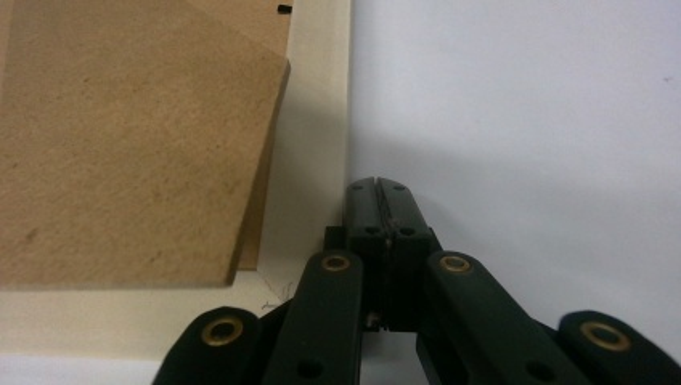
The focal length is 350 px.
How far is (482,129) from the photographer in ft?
0.410

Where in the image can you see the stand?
[121, 151]

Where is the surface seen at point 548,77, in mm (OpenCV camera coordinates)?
(79, -44, 132)

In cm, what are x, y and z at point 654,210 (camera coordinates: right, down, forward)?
(9.8, 0.6, 10.8)

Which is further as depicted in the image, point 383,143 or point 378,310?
point 383,143

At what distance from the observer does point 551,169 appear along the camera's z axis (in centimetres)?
11.6

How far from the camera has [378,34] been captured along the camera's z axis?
14.9cm

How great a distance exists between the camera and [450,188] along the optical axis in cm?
11.7

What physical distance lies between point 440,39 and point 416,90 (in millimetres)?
29

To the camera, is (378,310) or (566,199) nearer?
(378,310)

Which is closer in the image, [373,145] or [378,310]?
[378,310]

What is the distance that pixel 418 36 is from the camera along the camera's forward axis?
0.146 meters

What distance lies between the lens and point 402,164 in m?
0.123

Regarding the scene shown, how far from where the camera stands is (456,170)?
119mm

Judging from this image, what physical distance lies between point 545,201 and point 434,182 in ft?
0.116

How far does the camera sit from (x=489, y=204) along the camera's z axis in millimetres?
113

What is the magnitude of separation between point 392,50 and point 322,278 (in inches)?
4.33

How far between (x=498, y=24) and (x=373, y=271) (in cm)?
12.4
